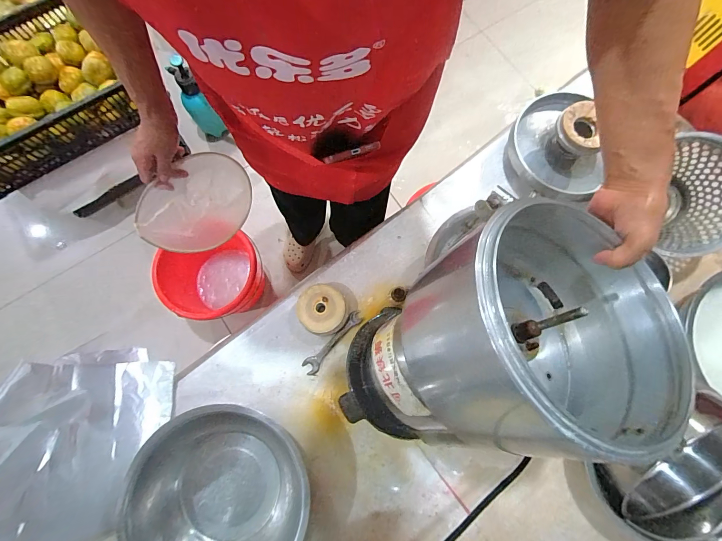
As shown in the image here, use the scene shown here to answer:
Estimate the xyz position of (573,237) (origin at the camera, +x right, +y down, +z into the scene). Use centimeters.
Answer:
(25.3, -3.9, 39.5)

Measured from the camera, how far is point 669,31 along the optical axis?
28.8 cm

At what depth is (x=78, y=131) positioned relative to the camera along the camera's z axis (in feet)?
3.26

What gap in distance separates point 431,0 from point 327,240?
1.07 metres

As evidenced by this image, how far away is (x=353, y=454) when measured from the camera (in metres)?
0.67

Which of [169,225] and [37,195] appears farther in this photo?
[37,195]

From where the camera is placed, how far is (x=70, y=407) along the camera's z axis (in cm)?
54.5

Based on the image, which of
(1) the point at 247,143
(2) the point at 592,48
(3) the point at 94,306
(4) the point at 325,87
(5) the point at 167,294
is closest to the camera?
(4) the point at 325,87

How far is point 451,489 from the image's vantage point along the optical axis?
25.42 inches

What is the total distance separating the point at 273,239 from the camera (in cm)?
126.7

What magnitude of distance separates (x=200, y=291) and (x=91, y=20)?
925mm

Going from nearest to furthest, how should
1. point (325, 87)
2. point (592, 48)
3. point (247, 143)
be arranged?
point (325, 87)
point (592, 48)
point (247, 143)

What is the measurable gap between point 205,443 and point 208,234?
414 millimetres

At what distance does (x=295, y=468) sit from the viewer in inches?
23.72

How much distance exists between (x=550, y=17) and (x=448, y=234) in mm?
1259

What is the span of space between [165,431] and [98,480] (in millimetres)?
118

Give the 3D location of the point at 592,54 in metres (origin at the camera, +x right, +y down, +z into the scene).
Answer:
(0.234, -0.218, 0.334)

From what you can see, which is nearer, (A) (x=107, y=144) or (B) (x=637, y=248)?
(B) (x=637, y=248)

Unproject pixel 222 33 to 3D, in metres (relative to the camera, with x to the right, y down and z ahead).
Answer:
(-0.094, -0.162, 0.226)

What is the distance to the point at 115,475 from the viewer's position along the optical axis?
0.58 m

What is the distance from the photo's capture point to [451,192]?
30.37 inches

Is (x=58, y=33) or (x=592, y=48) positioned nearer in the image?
(x=592, y=48)

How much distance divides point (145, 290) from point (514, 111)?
1.63 m
